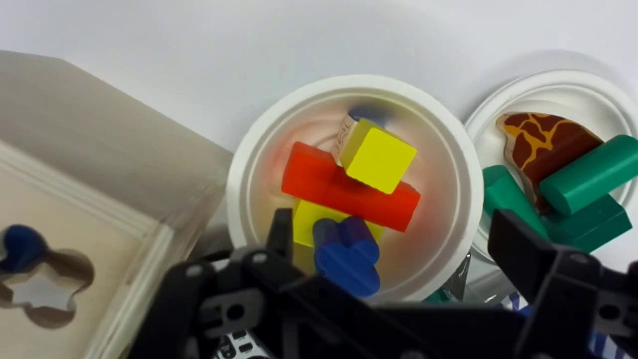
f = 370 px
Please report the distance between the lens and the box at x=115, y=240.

13.9 centimeters.

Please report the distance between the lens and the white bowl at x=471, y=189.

22.0 centimeters.

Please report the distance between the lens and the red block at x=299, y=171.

23.0 centimeters.

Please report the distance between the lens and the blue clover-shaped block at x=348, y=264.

20.2 centimeters.

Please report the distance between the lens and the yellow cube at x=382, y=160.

20.2 centimeters.

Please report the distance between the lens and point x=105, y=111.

20.2 centimeters.

